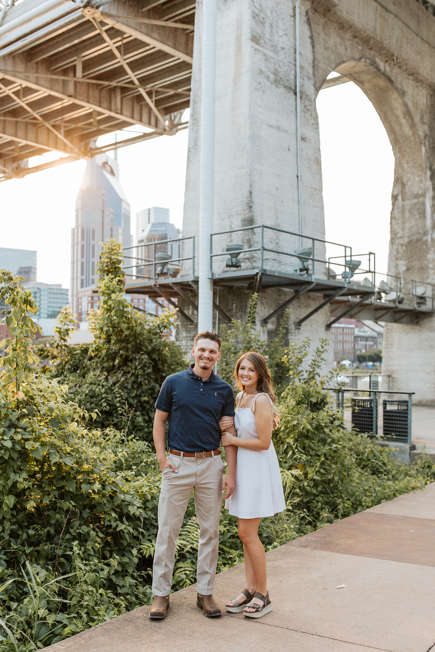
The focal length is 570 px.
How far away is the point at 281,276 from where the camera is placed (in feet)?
43.4

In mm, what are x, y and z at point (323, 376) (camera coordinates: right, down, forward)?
(1666, 792, 8984)

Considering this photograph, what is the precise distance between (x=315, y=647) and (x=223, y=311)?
11270mm

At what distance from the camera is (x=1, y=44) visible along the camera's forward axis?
753 inches

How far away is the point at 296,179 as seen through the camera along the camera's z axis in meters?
15.2

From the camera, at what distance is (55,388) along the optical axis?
5363 mm

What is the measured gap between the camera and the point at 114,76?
23.3 m

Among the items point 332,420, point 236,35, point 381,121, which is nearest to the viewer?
point 332,420

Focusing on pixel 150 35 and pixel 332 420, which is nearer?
pixel 332 420

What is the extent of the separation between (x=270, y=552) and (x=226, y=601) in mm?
1386

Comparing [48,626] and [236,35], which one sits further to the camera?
[236,35]

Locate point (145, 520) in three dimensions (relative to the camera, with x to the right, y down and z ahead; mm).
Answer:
(-699, 1900, 5605)

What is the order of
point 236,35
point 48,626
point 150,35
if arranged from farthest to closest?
point 150,35 > point 236,35 > point 48,626

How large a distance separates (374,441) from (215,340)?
7.69 metres

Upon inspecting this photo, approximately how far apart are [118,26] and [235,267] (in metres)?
8.74

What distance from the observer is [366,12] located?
18312mm

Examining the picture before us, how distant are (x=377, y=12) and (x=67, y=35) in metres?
10.6

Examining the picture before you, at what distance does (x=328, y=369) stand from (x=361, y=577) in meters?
10.9

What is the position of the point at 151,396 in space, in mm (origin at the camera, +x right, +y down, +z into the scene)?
(-1146, 1234, 9992)

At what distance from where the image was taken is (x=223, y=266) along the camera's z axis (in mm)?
14523

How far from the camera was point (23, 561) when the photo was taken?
4.40 meters

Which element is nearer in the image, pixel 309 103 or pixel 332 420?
pixel 332 420

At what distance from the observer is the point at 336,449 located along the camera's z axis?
7.82 metres
